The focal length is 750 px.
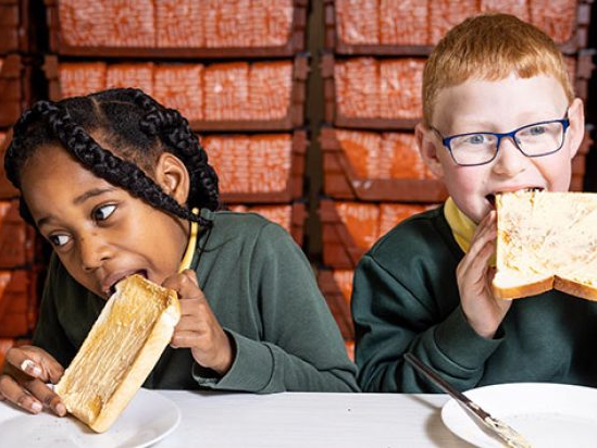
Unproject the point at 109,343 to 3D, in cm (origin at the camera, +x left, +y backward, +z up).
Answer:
(27, -106, -17)

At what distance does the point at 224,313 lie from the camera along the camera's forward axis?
4.42 feet

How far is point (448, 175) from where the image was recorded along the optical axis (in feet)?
4.02

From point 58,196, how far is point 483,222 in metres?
0.64

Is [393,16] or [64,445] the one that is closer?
[64,445]

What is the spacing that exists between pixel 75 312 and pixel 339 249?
167 centimetres

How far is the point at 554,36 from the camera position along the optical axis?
275 cm

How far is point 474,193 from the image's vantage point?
47.0 inches

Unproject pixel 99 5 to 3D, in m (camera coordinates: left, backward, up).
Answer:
(0.76, -2.87, 0.83)

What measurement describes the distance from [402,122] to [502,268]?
1.80m

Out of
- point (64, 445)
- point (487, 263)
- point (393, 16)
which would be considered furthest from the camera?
point (393, 16)

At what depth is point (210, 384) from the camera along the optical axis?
3.45ft

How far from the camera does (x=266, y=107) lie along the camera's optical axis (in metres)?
2.90

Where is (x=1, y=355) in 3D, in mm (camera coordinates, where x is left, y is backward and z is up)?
(1210, -3094, -535)

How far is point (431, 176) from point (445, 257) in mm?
1550

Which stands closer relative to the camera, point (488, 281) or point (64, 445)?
point (64, 445)

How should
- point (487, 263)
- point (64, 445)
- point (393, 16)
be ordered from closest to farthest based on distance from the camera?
point (64, 445)
point (487, 263)
point (393, 16)

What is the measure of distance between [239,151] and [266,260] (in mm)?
1642

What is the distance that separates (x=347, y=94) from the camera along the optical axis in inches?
113

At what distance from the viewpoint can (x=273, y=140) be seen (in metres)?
2.92

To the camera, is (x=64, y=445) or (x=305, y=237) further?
(x=305, y=237)

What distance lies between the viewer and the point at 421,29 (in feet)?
9.11

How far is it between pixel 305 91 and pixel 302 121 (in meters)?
0.11
